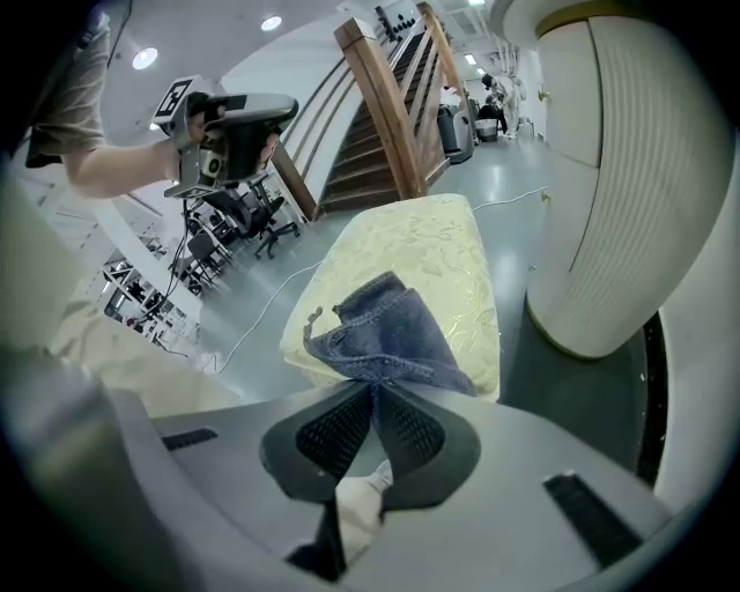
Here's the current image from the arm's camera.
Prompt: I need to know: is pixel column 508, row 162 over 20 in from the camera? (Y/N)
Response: Y.

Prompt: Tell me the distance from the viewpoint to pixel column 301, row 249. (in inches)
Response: Depth: 58.8 in.

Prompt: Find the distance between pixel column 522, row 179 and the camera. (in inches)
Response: The camera is 39.1 in from pixel column 522, row 179.

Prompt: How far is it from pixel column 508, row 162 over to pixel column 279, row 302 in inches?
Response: ~97.4 in

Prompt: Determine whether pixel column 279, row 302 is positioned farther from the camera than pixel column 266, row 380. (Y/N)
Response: Y.

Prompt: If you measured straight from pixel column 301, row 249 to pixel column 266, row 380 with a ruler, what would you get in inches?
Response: About 45.7 in.

